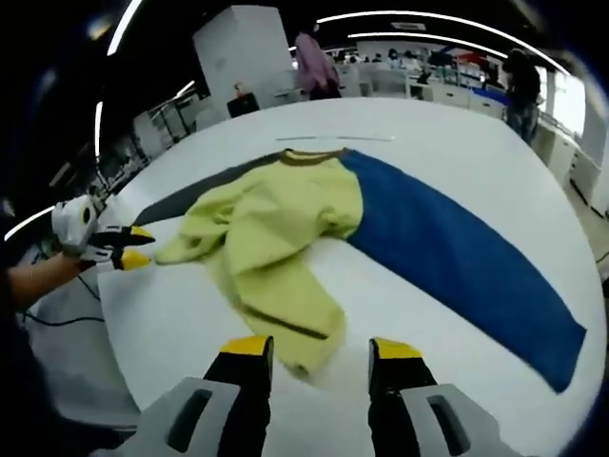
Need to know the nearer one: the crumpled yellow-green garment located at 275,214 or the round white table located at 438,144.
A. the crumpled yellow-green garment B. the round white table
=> A.
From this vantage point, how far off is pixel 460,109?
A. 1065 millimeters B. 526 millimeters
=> B.
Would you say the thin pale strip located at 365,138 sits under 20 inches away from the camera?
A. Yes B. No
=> A.
